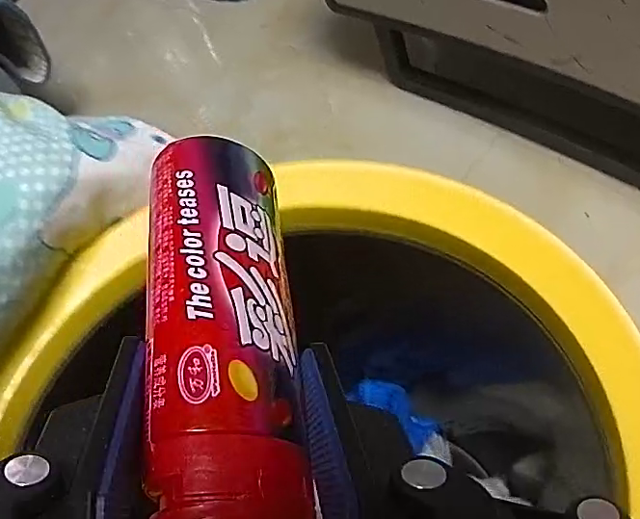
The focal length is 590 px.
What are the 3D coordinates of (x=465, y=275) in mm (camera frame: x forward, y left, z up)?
(216, -54, -6)

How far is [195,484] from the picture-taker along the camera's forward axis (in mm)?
91

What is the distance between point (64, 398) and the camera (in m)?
0.244

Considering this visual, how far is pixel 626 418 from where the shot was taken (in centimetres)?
15.4

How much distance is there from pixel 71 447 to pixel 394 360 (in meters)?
0.252

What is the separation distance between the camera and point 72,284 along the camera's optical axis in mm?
234

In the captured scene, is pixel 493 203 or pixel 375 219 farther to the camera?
pixel 375 219

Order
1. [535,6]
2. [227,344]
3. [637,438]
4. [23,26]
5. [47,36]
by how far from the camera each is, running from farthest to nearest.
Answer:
1. [47,36]
2. [23,26]
3. [535,6]
4. [637,438]
5. [227,344]

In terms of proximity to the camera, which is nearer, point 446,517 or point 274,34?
point 446,517

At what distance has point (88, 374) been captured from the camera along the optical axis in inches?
9.88

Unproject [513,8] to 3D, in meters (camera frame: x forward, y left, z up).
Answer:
(0.605, -0.229, 0.277)

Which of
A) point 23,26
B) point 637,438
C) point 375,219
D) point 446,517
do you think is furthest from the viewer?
point 23,26

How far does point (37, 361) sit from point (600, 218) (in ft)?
2.309

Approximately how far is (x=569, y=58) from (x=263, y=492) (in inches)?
25.70

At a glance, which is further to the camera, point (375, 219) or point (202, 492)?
point (375, 219)

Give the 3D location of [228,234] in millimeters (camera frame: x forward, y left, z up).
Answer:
(121, 19, 5)

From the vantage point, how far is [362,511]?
0.077m

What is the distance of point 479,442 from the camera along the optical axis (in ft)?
1.035

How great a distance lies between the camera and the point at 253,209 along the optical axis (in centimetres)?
12.9

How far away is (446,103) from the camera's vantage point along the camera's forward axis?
88.4 centimetres

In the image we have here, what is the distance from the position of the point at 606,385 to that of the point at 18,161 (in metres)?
0.226

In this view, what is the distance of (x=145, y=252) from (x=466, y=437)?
0.213 meters

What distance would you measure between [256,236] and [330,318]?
17.3 centimetres
